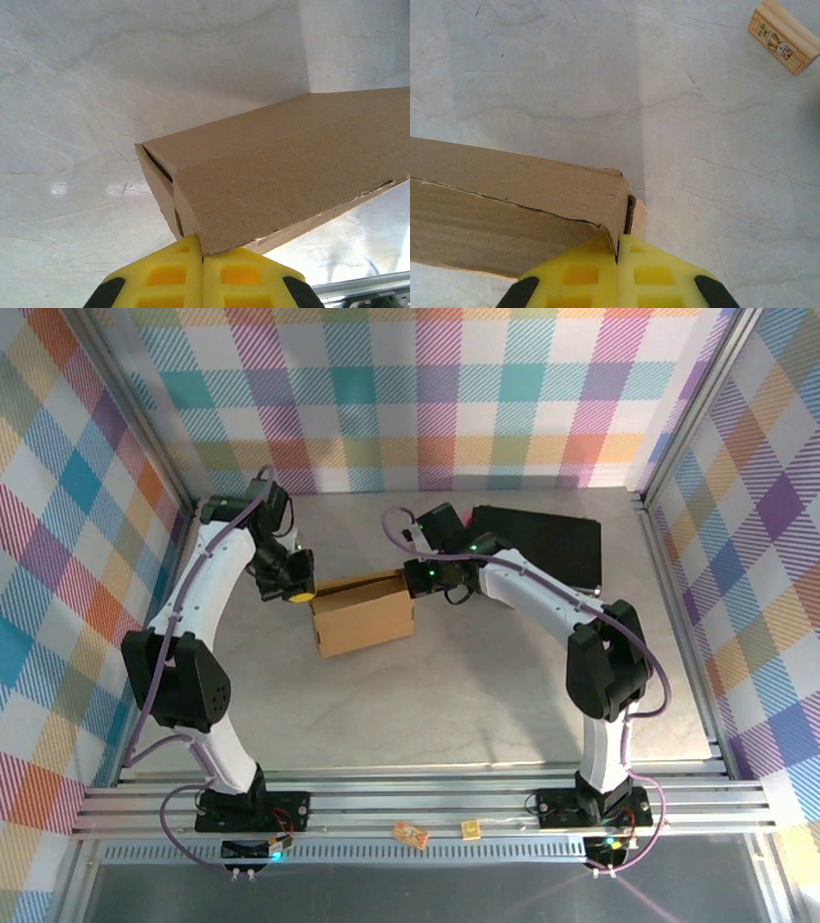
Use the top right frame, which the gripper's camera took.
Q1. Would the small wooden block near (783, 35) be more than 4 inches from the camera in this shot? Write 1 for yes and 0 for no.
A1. 1

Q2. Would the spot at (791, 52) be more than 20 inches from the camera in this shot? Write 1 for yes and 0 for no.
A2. 0

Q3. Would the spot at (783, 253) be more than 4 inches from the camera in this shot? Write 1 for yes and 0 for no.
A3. 1

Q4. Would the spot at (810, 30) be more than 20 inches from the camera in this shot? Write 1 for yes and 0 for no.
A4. 0

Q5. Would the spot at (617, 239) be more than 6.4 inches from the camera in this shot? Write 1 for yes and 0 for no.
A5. 0

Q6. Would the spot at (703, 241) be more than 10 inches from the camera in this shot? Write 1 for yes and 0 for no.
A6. 0

